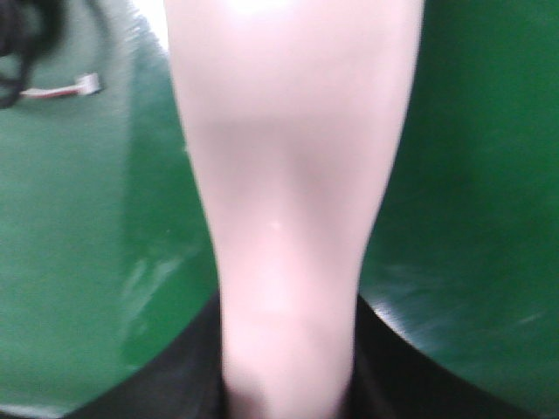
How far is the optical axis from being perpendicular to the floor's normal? ~70°
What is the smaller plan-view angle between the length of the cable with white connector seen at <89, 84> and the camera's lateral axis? ~5°
